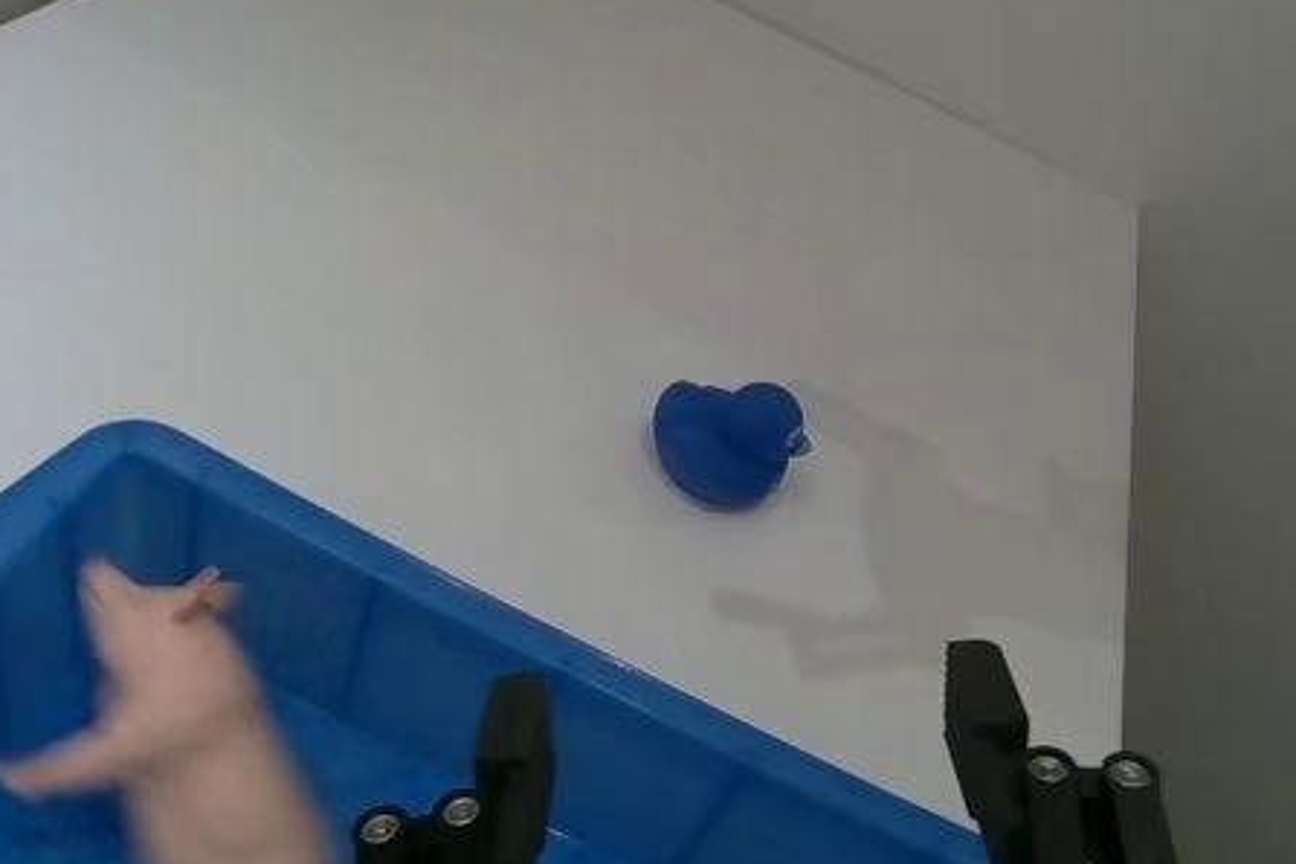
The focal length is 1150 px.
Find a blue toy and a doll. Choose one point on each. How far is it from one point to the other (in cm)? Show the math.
Blue toy: at (729, 442), depth ≈ 38.2 cm
Doll: at (195, 784), depth ≈ 24.5 cm
Offset in the image plane ≈ 13.2 cm
Depth offset = 38.2 − 24.5 = 13.7 cm
Total distance = √(offset in the image plane² + depth offset²) = √(13.2² + 13.7²) = 19.0 cm
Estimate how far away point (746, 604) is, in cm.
37.0
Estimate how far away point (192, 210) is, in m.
0.410
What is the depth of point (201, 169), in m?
0.427
